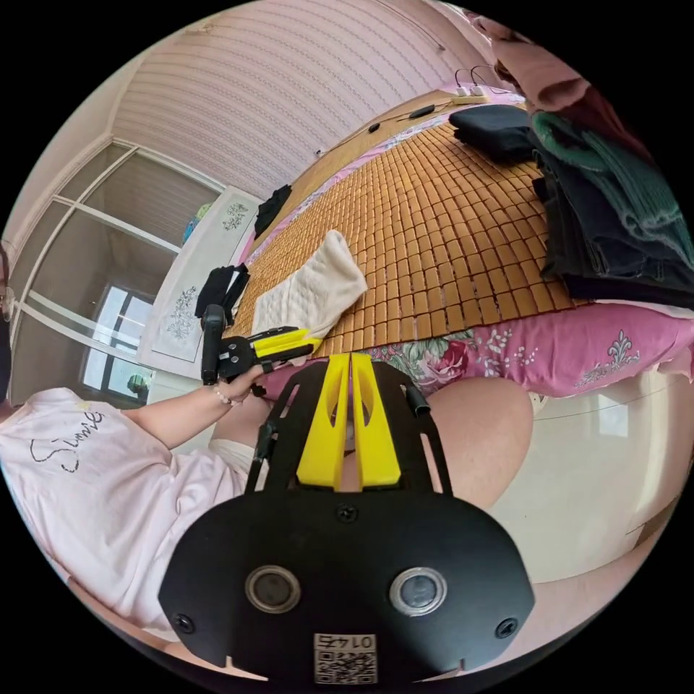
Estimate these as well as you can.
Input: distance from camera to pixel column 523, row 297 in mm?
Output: 184
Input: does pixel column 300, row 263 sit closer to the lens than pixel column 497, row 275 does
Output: no
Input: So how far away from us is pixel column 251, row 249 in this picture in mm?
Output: 1402
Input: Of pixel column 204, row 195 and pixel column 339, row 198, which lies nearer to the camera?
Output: pixel column 339, row 198
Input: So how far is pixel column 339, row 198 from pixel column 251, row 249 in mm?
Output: 1127
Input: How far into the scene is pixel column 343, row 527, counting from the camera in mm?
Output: 41
